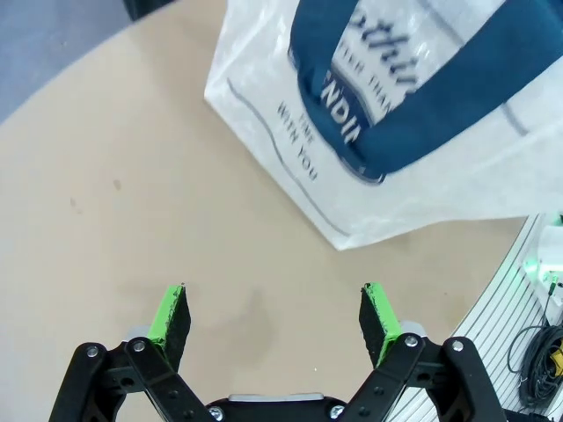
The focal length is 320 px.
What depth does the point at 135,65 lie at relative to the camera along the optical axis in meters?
0.361

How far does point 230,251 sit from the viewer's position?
0.339 m

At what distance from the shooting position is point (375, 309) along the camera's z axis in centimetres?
11.9

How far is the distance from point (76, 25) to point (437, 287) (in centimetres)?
180.0

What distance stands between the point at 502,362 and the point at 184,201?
559 millimetres

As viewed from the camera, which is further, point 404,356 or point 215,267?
point 215,267

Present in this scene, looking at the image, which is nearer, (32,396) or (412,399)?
(32,396)

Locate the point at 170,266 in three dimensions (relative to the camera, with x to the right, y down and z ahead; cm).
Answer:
(-11.0, 5.2, 32.2)

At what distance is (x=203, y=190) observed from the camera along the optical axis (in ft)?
1.138

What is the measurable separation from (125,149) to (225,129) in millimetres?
121

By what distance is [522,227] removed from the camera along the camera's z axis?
1.497ft

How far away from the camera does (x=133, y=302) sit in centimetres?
30.4

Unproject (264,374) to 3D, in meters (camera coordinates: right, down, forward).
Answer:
(-0.011, 0.169, 0.317)

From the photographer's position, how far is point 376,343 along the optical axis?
11.2cm

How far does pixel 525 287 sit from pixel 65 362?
71.1cm

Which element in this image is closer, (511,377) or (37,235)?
(37,235)

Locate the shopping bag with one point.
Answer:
(310, 132)

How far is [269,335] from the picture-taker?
12.91 inches
